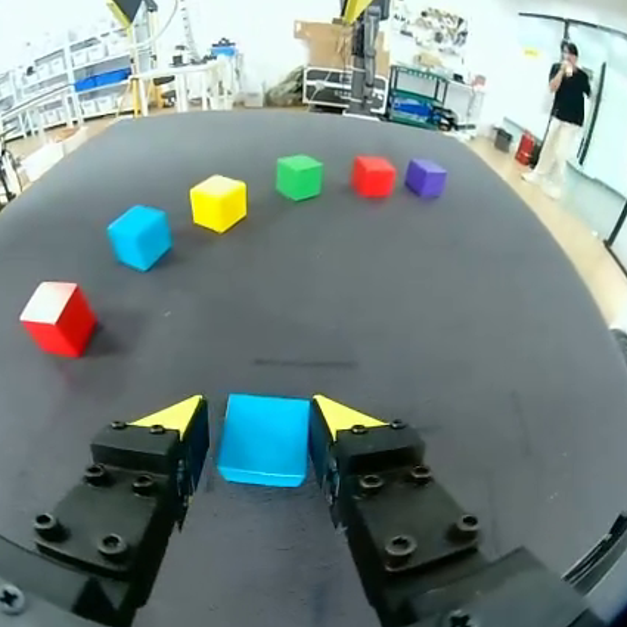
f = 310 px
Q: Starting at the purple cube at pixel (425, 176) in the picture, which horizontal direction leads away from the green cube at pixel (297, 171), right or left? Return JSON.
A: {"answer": "right"}
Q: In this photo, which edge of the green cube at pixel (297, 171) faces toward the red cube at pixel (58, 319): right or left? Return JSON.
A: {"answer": "left"}
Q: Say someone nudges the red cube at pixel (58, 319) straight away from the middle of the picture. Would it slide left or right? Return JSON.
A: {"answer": "left"}
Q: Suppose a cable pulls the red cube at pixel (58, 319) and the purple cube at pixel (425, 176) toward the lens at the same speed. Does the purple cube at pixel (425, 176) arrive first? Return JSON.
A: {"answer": "no"}
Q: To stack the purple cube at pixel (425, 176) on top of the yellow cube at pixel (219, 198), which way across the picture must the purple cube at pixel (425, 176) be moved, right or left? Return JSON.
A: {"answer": "left"}
